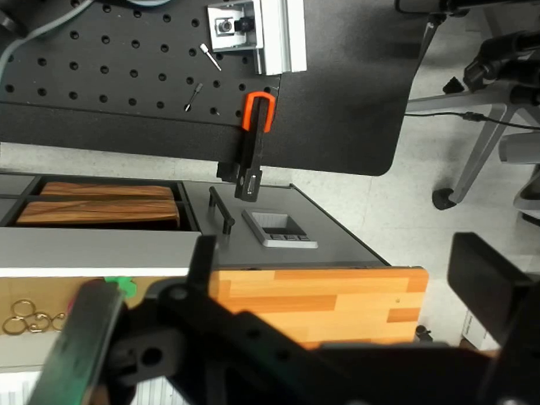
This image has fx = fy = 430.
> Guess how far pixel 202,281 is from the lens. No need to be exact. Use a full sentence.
As far as I can tell, pixel 202,281 is 5 in from the camera.
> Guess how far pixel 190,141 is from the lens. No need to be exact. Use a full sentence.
As far as I can tell, pixel 190,141 is 17 in from the camera.
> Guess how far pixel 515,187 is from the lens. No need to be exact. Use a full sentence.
As far as I can tell, pixel 515,187 is 56 in from the camera.
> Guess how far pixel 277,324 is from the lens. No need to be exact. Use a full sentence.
As far as I can tell, pixel 277,324 is 27 in from the camera.
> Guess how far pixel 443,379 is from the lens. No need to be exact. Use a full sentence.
As far as I can tell, pixel 443,379 is 3 in from the camera.
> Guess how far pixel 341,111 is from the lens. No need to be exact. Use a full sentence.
As far as I can tell, pixel 341,111 is 19 in from the camera.
